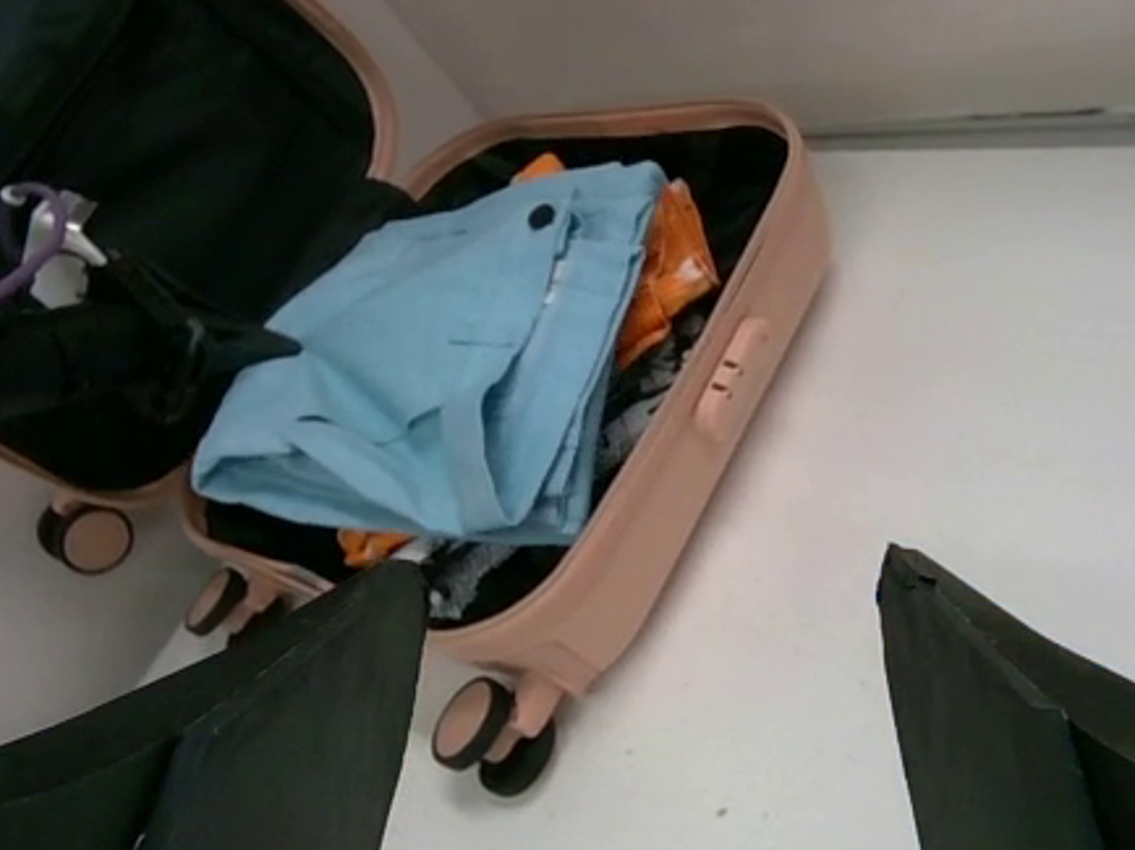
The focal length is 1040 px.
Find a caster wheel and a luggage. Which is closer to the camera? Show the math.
Caster wheel: pixel (92, 537), depth ≈ 77.7 cm
Luggage: pixel (69, 27), depth ≈ 68.9 cm
Comparison: 68.9 < 77.7
Closer: luggage
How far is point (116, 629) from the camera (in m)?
0.846
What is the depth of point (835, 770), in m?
0.522
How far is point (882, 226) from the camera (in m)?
0.731
